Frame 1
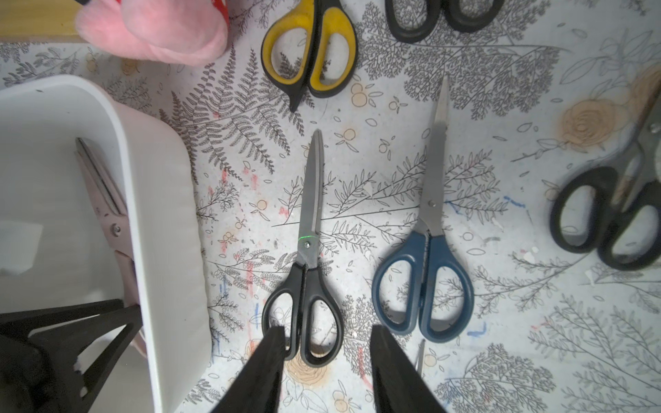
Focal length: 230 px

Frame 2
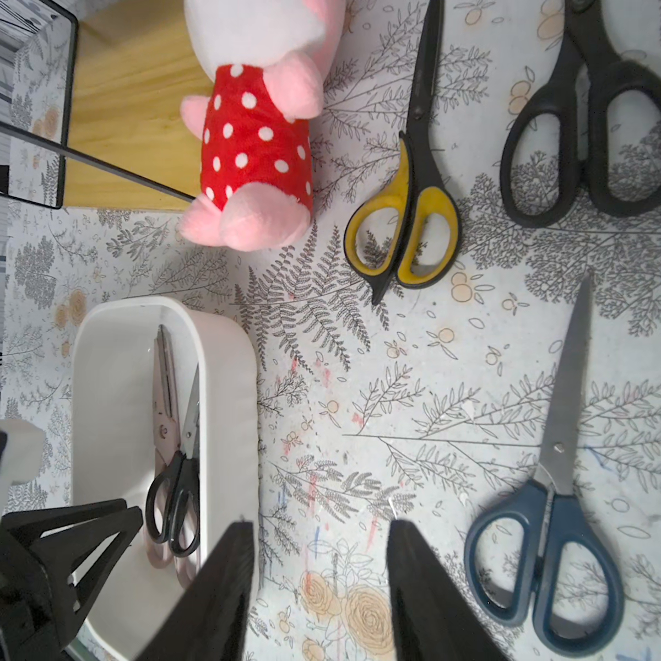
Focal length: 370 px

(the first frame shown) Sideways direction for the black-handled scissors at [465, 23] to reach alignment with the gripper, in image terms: left.
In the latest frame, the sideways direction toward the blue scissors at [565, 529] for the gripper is right.
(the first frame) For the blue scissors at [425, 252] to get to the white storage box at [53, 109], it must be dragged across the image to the left.
